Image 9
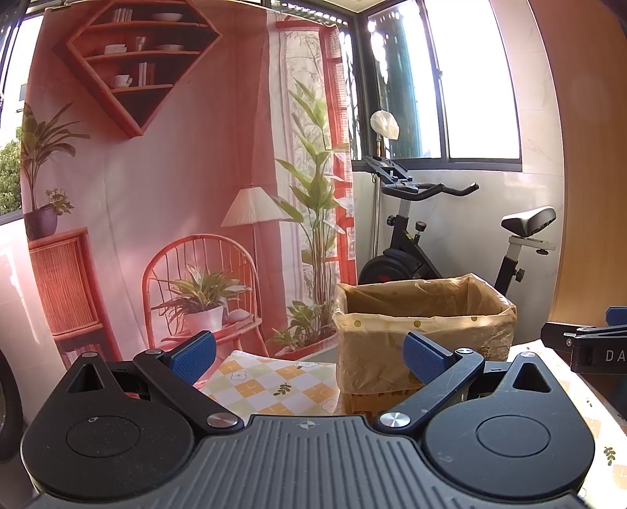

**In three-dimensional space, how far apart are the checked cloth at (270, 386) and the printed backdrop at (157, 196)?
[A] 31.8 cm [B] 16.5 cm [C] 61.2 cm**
C

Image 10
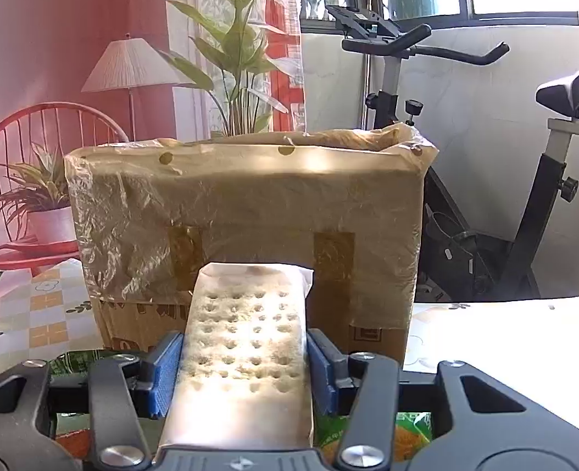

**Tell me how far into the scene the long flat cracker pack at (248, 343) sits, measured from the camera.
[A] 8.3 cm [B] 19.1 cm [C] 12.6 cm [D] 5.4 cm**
C

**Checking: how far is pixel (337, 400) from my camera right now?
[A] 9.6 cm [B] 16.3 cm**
A

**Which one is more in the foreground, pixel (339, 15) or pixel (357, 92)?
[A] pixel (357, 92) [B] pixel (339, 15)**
B

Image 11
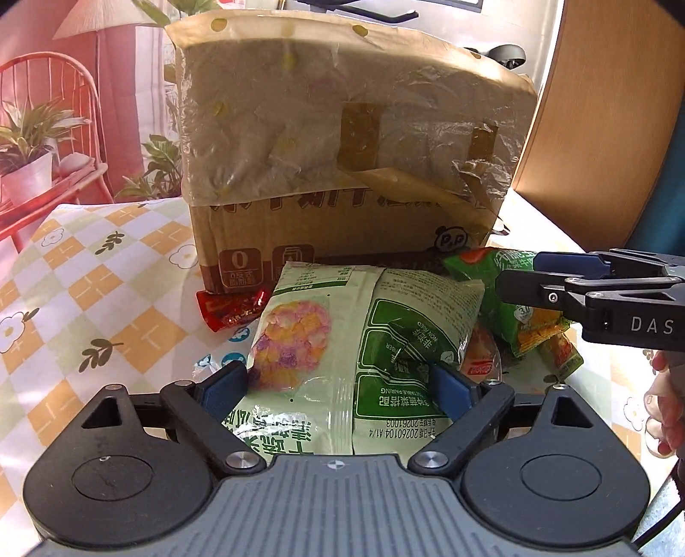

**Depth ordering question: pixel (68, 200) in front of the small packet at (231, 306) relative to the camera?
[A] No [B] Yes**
A

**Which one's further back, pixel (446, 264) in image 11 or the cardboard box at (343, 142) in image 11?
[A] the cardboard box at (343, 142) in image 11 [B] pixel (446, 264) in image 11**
B

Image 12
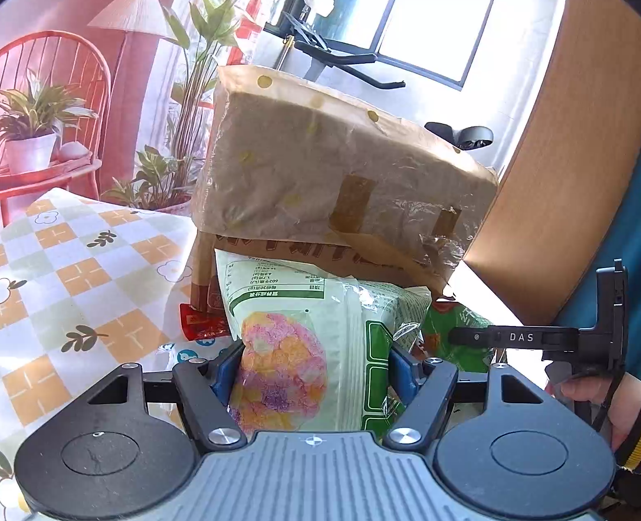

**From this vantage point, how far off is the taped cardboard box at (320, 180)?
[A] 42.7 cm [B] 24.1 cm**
B

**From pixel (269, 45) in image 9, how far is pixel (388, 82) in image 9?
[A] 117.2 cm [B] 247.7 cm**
A

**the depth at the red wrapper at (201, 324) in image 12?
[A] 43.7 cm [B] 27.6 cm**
B

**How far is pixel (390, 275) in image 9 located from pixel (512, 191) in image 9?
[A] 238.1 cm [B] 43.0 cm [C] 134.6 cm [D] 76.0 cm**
D

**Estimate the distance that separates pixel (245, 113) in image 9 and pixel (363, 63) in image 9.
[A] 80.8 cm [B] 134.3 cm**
B

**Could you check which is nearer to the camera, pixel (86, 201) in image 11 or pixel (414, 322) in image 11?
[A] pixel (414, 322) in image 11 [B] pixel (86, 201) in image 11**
A

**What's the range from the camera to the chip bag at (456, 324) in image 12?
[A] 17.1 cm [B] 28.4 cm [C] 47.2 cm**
B

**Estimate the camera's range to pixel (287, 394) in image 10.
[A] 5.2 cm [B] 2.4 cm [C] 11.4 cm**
C

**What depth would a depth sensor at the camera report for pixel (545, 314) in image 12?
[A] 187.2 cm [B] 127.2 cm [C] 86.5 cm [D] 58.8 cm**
D

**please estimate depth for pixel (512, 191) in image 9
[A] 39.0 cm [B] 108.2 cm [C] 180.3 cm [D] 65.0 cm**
B

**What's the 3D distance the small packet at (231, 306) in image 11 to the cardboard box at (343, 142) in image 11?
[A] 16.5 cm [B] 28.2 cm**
A

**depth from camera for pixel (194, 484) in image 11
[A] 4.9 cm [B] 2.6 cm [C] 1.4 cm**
A

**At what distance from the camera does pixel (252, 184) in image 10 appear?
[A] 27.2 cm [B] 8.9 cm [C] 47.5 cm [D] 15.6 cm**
A

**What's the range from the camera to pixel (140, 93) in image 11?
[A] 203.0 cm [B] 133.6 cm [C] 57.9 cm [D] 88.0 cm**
C

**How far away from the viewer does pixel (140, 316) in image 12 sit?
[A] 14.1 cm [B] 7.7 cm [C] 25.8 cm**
C

